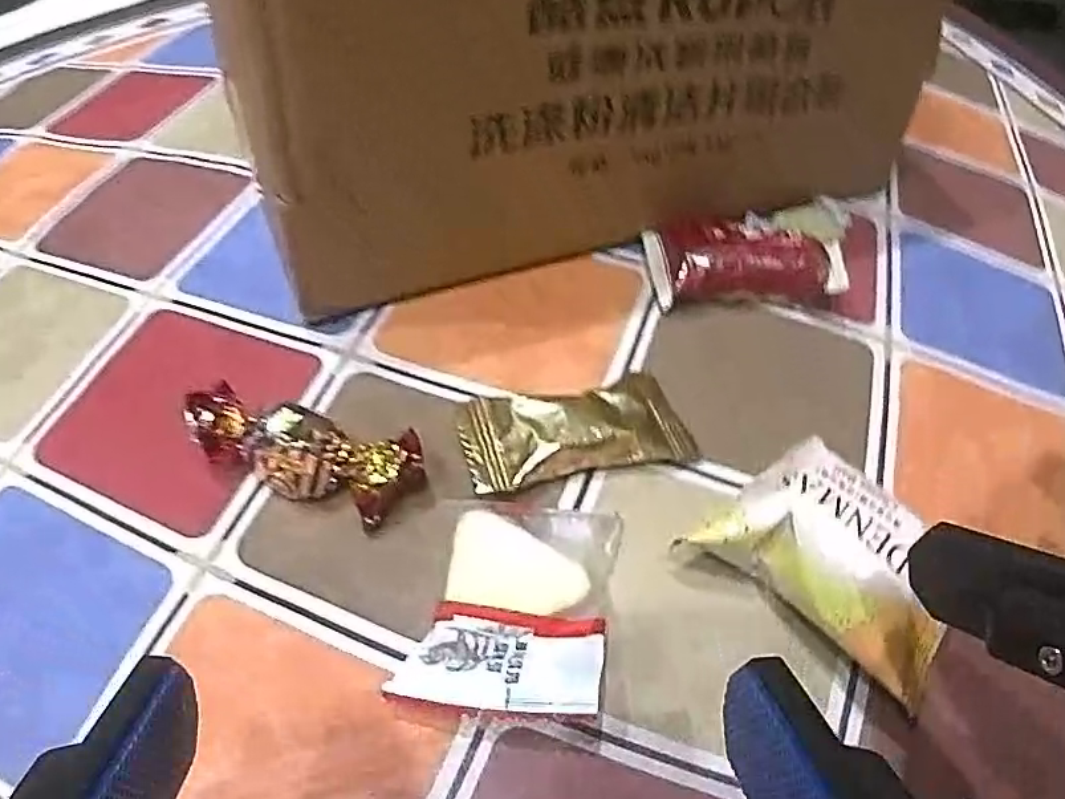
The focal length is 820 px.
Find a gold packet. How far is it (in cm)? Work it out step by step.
Location: (517, 438)
Edges: (462, 451), (674, 414)
Size in pixels = sqrt((674 - 462)**2 + (451 - 414)**2) = 215 px
Physical size ~ 5.6 cm
Distance = focal length * physical size / size in pixels = 820 * 5.6 / 215 = 21.4 cm
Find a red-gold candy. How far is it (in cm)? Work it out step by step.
Location: (288, 443)
Edges: (190, 430), (419, 487)
Size in pixels = sqrt((419 - 190)**2 + (487 - 430)**2) = 236 px
Physical size ~ 5.9 cm
Distance = focal length * physical size / size in pixels = 820 * 5.9 / 236 = 20.5 cm
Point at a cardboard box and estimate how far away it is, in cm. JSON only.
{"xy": [539, 0], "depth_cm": 17.5}
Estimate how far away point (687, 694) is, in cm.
16.5
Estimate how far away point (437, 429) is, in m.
0.213
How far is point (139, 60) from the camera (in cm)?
38.4
